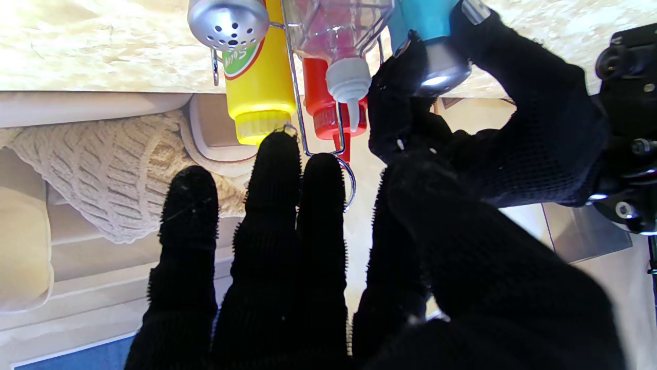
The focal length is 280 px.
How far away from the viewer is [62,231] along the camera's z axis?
1.037ft

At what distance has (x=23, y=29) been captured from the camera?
23.9 cm

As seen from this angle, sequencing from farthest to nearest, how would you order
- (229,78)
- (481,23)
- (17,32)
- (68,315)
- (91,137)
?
(91,137) > (68,315) > (17,32) > (229,78) > (481,23)

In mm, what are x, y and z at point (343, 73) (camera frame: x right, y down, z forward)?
(12, -49, 125)

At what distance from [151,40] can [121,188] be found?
0.601 feet

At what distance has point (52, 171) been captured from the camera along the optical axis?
12.77 inches

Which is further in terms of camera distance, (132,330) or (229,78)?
(132,330)

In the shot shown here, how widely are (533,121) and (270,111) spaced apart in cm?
14.2

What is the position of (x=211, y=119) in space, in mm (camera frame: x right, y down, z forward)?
(-160, -98, 430)

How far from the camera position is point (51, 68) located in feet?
1.002

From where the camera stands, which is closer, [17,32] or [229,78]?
[229,78]

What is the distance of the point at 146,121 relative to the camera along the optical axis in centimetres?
39.4

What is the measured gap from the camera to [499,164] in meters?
0.148

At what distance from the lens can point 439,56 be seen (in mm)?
151

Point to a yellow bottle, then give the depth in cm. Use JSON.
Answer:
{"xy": [257, 87], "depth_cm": 17.2}

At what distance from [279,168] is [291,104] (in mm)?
96

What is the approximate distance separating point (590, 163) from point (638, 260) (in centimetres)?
116.7

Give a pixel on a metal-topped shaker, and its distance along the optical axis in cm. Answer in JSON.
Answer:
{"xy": [228, 23], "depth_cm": 12.3}

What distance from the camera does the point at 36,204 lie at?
31.0 centimetres
